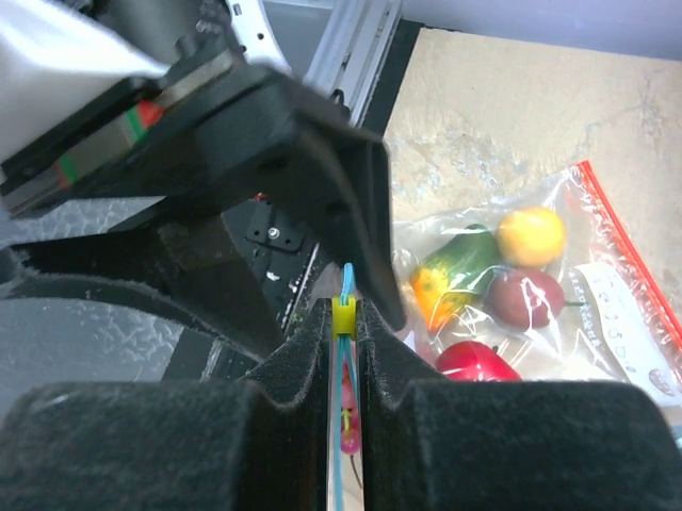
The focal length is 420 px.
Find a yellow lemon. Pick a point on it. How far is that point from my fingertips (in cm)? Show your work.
Where the fingertips would meet: pixel (344, 305), depth ≈ 15.0 cm
Yellow lemon: pixel (531, 234), depth ≈ 39.3 cm
Forward = object depth − fingertip depth = 39.3 − 15.0 = 24.3 cm
Right of the fingertips ≈ 17.4 cm
Down from the fingertips ≈ -4.1 cm
Distance = √(forward² + right² + down²) = √(24.3² + 17.4² + (-4.1)²) = 30.2 cm
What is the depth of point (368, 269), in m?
0.15
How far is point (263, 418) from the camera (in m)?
0.04
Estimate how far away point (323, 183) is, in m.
0.11
